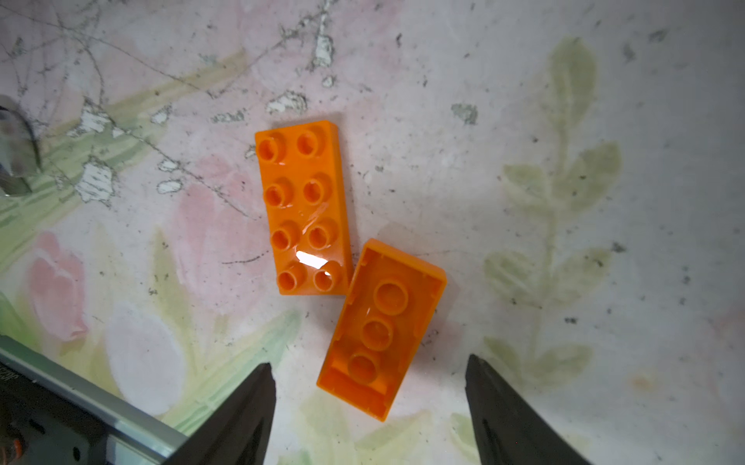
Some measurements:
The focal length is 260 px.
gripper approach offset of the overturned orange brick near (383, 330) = 1.3 centimeters
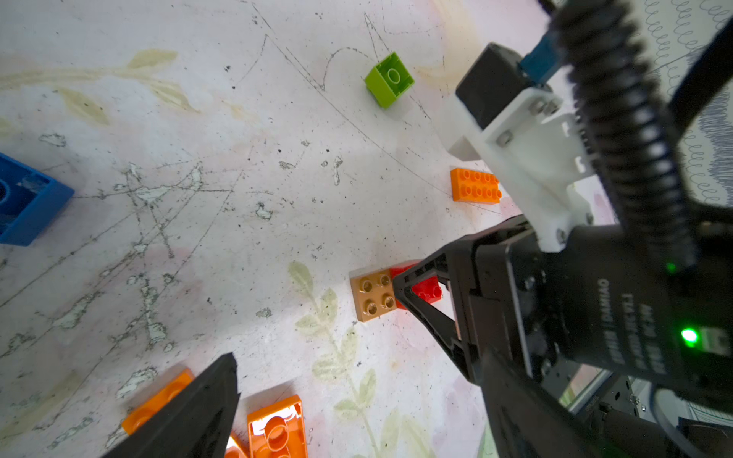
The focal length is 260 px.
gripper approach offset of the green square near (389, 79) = 19.4 centimeters
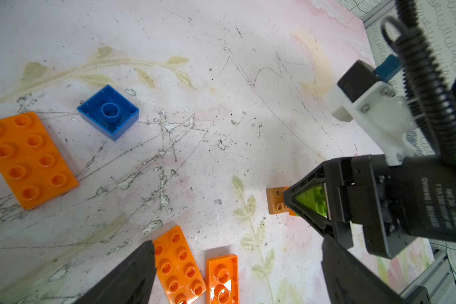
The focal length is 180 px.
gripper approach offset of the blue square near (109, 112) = 9.3 centimeters
